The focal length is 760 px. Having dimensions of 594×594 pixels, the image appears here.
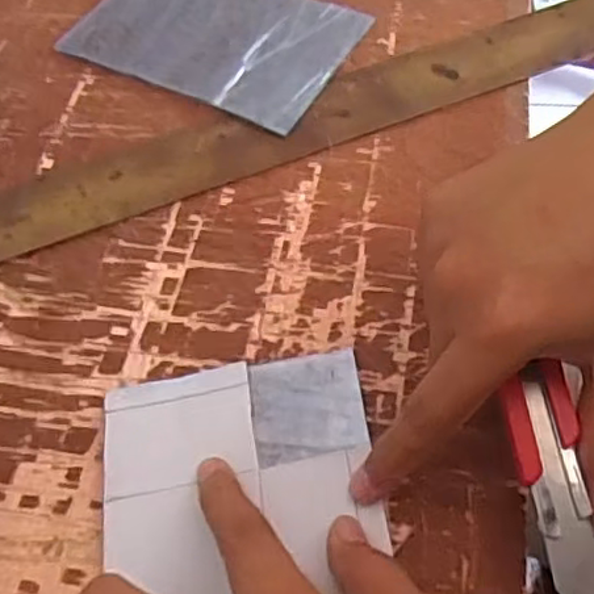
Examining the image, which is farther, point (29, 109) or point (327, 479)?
point (29, 109)

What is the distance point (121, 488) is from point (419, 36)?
295 millimetres

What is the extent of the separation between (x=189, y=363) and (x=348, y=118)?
0.515 ft

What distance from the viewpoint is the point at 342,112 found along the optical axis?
0.414m

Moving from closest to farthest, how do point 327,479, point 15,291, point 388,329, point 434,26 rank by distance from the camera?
point 327,479
point 388,329
point 15,291
point 434,26

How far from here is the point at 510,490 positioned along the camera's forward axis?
1.016 feet

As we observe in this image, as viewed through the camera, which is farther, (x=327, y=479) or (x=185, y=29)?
(x=185, y=29)

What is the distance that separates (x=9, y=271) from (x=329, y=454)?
7.36 inches

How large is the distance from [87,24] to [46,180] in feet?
0.396

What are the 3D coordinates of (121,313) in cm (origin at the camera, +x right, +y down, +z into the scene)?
(-8.1, 0.6, 37.5)

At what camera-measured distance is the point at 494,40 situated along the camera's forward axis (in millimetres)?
428

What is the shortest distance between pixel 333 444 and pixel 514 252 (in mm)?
118

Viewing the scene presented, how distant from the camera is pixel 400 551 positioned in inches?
12.06

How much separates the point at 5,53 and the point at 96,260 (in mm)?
184

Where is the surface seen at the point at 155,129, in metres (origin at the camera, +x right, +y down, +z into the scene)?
(-0.079, -0.095, 0.430)

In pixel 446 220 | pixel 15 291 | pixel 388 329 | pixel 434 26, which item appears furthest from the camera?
pixel 434 26

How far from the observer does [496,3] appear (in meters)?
0.444

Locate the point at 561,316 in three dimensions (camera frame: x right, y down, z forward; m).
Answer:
(0.089, 0.006, 0.252)

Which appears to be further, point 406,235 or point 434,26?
point 434,26

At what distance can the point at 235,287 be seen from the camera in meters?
0.374

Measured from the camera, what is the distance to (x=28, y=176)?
1.396 ft

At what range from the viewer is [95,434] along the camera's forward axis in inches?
13.64

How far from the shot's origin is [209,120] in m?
0.426
